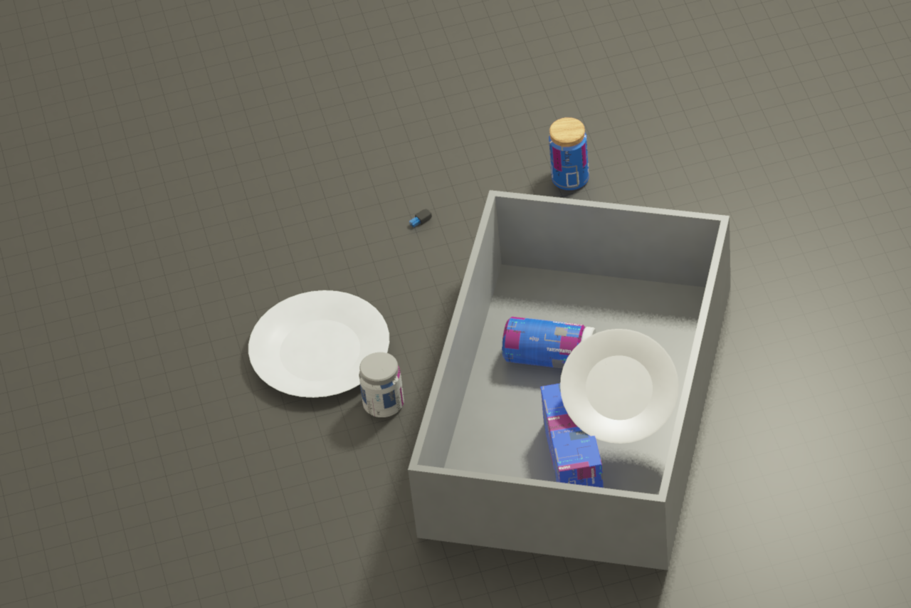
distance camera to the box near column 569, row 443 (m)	5.2
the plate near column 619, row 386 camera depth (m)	5.2
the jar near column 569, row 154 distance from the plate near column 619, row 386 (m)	0.5
